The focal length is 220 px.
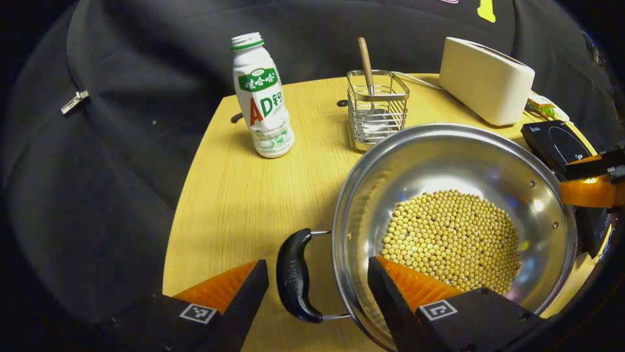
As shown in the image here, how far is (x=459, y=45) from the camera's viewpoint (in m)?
0.286

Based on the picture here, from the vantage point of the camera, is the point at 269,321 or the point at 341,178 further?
the point at 341,178

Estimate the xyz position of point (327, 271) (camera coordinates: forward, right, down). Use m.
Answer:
(0.180, 0.013, 0.102)

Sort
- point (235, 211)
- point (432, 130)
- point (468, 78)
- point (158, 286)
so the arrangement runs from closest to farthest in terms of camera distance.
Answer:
1. point (432, 130)
2. point (235, 211)
3. point (468, 78)
4. point (158, 286)

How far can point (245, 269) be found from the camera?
125 millimetres

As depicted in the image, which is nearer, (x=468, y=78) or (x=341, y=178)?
(x=341, y=178)

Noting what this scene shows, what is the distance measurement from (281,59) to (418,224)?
53.5 cm

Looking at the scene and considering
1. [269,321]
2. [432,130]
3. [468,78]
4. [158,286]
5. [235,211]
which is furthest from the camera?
[158,286]

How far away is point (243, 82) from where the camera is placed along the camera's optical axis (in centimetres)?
21.0

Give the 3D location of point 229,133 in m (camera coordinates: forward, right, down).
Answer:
(0.360, -0.153, -0.088)

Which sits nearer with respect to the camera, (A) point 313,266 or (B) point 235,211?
(A) point 313,266

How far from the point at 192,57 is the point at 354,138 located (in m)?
0.468

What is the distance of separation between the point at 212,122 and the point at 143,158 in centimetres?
32.2

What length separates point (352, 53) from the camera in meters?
0.507

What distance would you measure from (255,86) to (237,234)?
18.8 centimetres

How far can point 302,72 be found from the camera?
52.6 centimetres

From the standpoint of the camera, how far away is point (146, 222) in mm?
463

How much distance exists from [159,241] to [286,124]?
57.0 centimetres

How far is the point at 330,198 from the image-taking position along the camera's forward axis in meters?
0.242

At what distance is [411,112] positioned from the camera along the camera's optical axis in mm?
360

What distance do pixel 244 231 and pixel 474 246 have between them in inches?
9.80

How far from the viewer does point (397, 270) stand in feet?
0.379

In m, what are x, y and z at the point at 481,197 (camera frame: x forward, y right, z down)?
(0.197, 0.207, 0.033)
